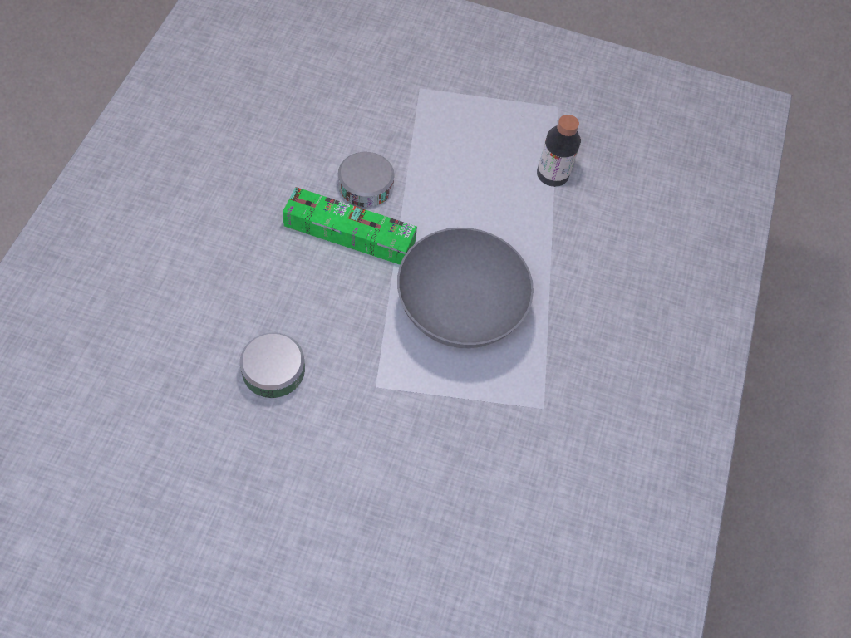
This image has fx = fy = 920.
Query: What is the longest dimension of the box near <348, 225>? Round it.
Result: About 0.2 m, I think.
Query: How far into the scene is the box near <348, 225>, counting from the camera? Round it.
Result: It's roughly 1.3 m from the lens.
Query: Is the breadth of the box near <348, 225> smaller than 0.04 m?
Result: No
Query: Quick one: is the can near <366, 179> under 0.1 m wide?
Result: Yes
